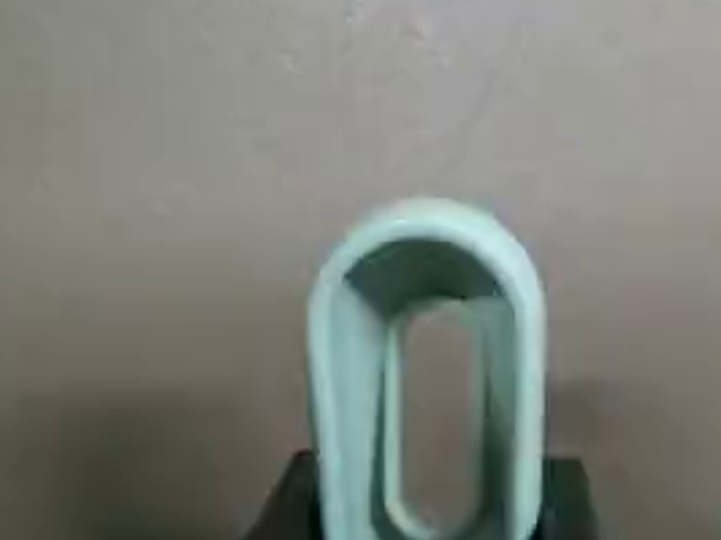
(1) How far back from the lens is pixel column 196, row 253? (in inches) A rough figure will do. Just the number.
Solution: 9
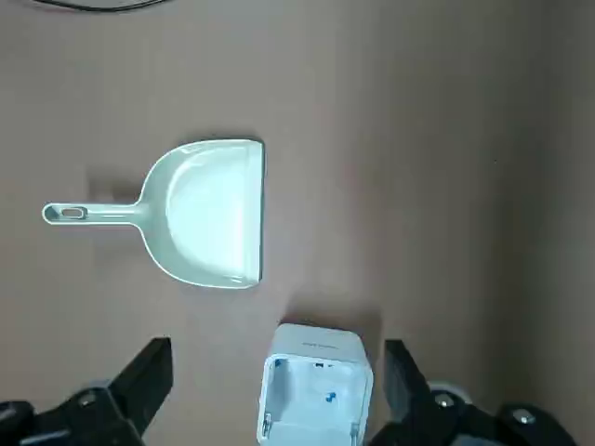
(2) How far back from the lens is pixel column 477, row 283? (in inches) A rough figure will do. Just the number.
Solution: 23
